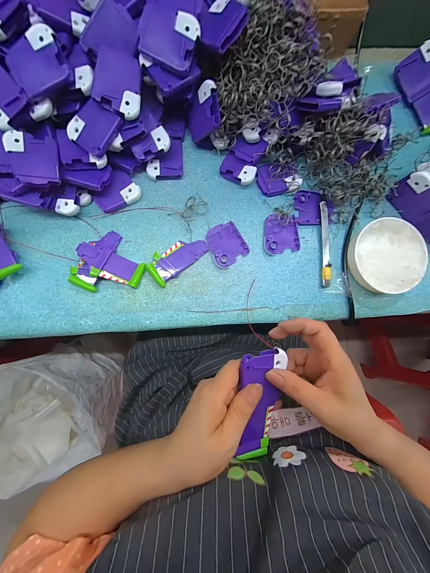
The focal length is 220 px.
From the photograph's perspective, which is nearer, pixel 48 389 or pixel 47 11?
pixel 47 11

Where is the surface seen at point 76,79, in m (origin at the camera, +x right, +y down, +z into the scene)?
(-0.160, -0.239, 0.255)

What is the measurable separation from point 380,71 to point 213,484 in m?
0.628

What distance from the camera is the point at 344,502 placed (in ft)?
0.617

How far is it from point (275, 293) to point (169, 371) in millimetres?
237

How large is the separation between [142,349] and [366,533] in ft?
1.215

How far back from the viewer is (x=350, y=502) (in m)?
0.189

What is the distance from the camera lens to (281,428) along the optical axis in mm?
273

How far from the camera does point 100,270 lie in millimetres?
298

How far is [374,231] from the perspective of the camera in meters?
0.325

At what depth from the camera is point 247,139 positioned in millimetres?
307

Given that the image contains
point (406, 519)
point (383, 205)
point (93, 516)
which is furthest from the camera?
point (383, 205)

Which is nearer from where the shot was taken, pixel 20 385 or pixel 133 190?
pixel 133 190

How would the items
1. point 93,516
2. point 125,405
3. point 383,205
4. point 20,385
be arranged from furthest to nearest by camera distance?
point 20,385 > point 125,405 > point 383,205 > point 93,516

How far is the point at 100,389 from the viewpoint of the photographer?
642mm

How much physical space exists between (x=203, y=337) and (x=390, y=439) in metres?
0.292

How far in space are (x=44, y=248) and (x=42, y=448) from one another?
616 mm

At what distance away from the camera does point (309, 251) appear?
0.332m

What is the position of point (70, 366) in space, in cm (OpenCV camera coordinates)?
(-42.1, 23.2, 64.0)

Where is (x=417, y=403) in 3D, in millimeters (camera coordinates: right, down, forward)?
(890, 516, 969)

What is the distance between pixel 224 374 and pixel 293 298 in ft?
0.560

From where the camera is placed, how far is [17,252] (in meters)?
0.310

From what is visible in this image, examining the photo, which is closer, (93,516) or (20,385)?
(93,516)
